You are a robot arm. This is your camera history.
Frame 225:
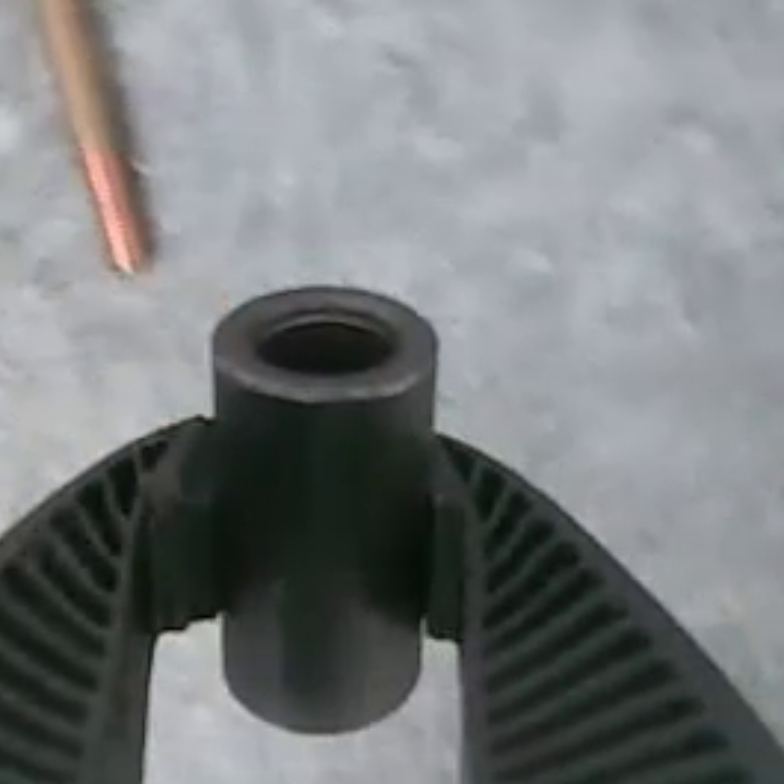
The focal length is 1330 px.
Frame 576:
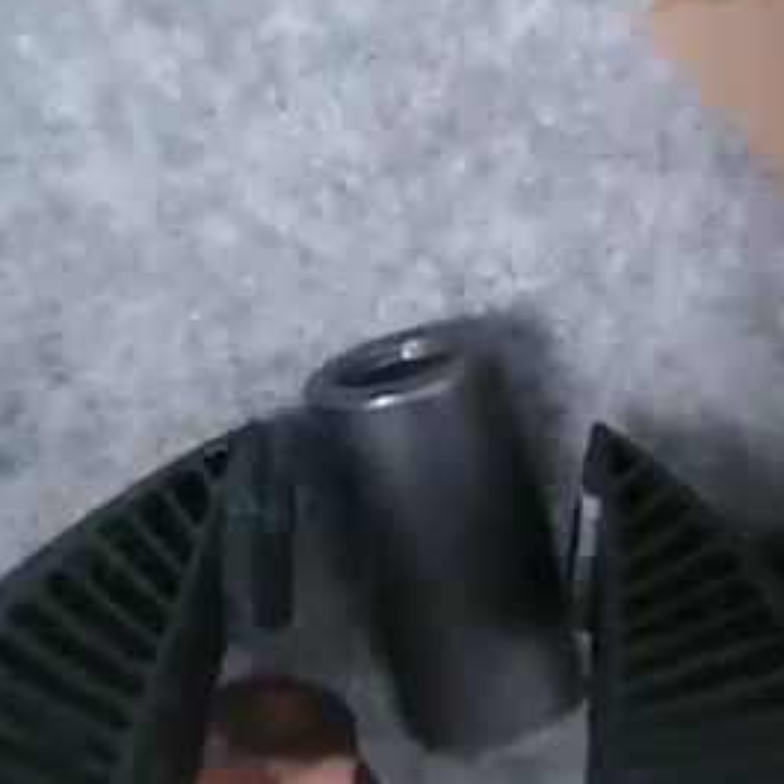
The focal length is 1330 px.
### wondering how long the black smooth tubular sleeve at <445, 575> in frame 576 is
3.7 centimeters

